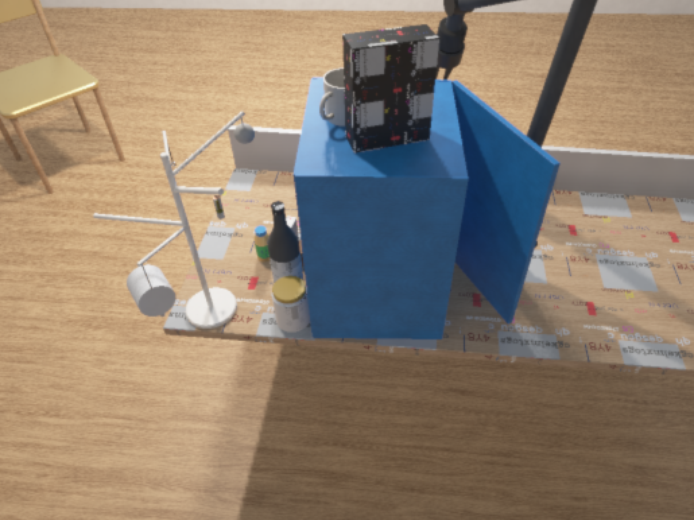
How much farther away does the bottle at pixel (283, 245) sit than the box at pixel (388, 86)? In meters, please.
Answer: Something like 0.35 metres.
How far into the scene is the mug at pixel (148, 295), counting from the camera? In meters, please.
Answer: 1.18 metres, roughly.
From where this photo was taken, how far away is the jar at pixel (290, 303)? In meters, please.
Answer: 1.32 metres from the camera.
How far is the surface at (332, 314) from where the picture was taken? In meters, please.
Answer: That's 1.31 metres.
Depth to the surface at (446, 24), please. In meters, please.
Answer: I'd say 1.32 metres.
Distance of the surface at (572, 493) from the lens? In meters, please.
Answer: It's 1.77 metres away.
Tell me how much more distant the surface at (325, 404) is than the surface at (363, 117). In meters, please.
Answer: Roughly 1.01 metres farther from the camera.
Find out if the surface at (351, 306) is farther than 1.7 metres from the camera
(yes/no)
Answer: No
